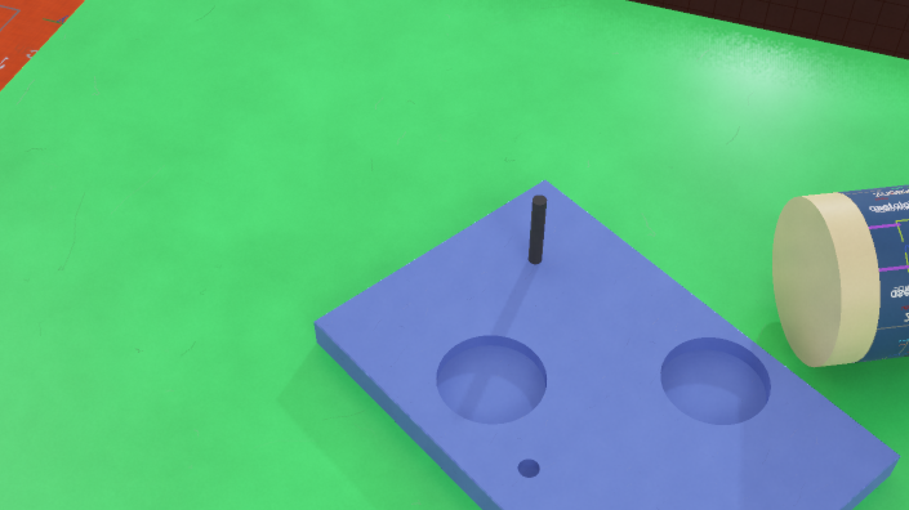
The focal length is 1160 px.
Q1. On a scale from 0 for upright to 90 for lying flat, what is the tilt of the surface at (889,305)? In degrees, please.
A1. 29

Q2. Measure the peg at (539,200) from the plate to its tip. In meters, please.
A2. 0.04

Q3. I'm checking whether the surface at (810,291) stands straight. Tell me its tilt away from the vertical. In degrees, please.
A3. 0

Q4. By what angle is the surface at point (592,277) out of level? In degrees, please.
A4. 0

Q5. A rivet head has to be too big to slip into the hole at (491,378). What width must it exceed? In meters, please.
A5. 0.04

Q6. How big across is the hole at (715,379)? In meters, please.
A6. 0.04

